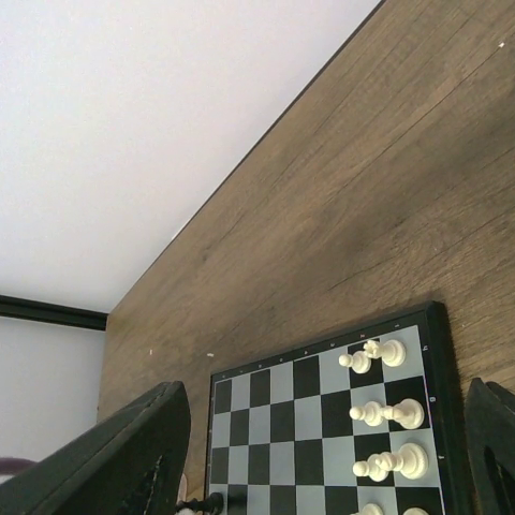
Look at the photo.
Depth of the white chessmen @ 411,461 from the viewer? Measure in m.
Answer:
About 0.245 m.
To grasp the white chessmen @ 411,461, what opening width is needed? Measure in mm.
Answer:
About 17 mm.
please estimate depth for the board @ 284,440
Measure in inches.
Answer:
About 13.5 in.
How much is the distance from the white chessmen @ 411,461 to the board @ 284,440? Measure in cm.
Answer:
About 13.1 cm.
